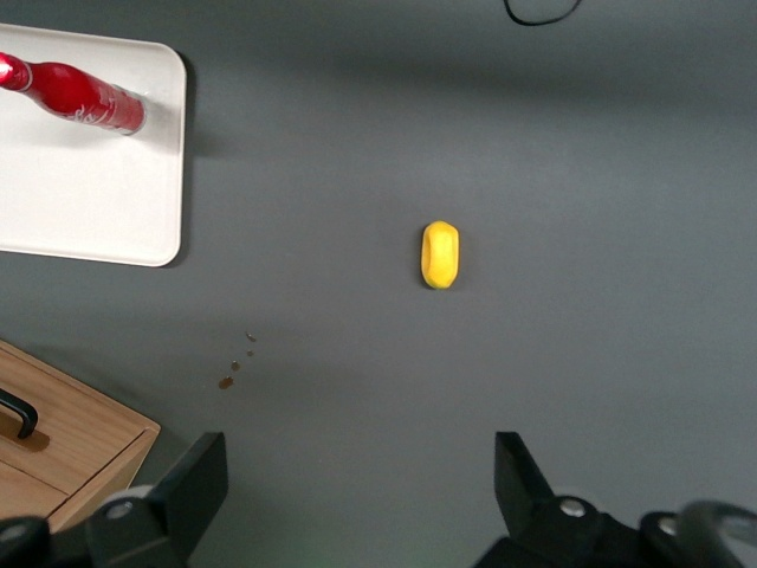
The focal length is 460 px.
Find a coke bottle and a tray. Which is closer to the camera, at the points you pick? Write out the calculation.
Coke bottle: at (84, 98), depth ≈ 44.6 cm
Tray: at (84, 201), depth ≈ 56.9 cm
Depths: 44.6 < 56.9
Closer to the camera: coke bottle
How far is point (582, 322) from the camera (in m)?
0.61
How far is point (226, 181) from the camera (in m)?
0.57
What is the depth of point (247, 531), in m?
0.65
